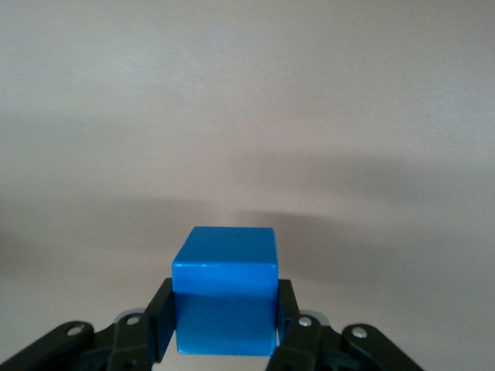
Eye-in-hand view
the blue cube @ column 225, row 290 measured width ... 4.7cm
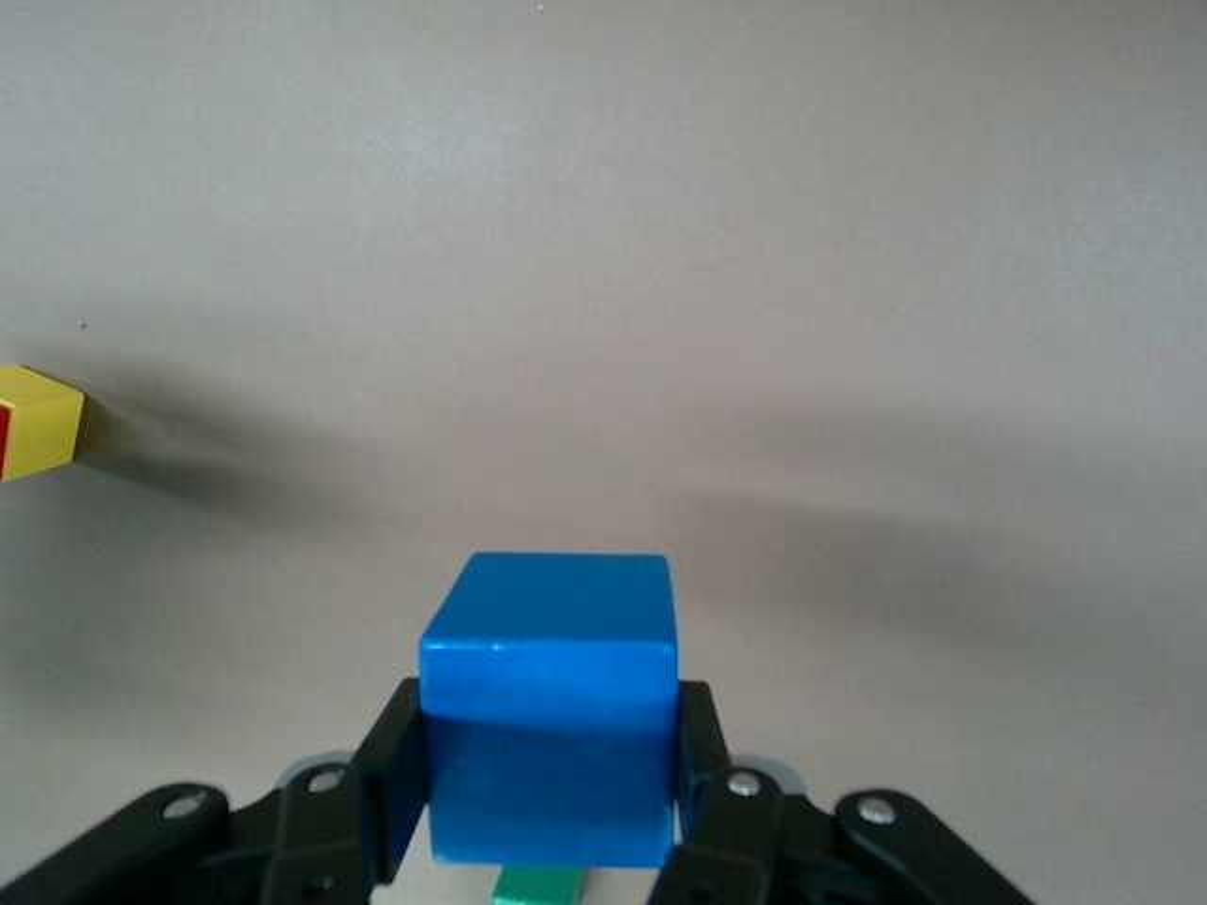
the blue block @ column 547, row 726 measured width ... 4.7cm
